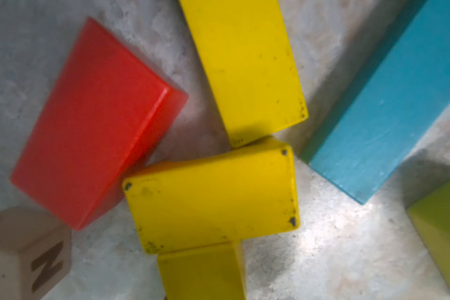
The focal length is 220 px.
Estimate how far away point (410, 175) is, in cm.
10.0
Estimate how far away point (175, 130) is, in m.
0.098
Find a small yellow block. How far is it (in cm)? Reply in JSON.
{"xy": [202, 273], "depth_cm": 8.5}
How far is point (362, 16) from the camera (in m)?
0.084
